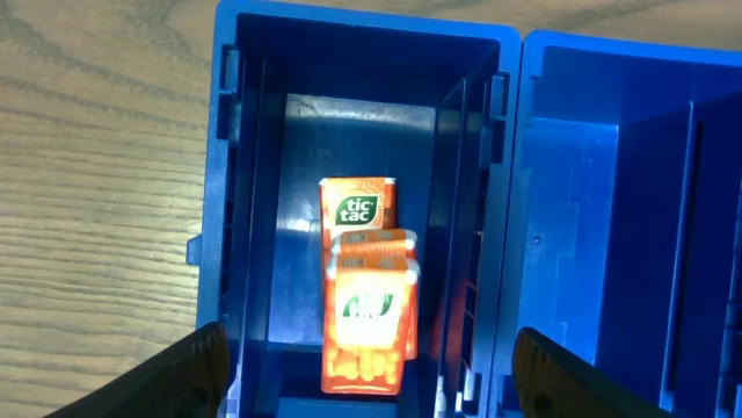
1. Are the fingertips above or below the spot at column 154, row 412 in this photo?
In the photo, the fingertips are above the spot at column 154, row 412.
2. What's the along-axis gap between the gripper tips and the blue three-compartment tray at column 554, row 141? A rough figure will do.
Around 13 centimetres forward.
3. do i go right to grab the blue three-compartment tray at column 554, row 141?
yes
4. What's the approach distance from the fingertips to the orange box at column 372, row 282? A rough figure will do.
It's 5 centimetres.
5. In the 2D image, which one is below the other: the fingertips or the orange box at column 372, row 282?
In the 2D image, the fingertips are below the orange box at column 372, row 282.
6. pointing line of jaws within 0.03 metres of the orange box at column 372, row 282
yes
